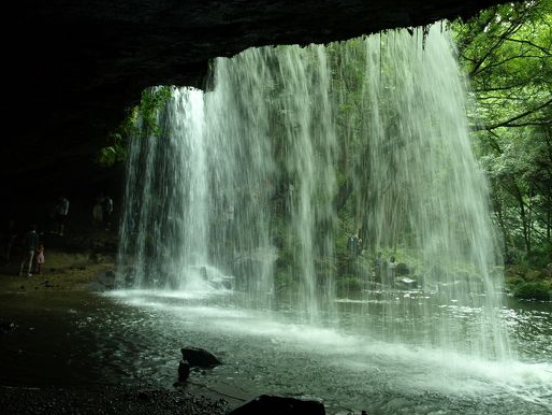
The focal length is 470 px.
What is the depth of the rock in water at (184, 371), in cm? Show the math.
Endpoints: (186, 360), (181, 381)
Real size ≈ 30.5 cm
Size in the image = √((186 - 181)² + (381 - 360)²) = 22 px
Distance = focal length × real size / size in the image = 470 × 30.5 / 22 = 651.6 cm
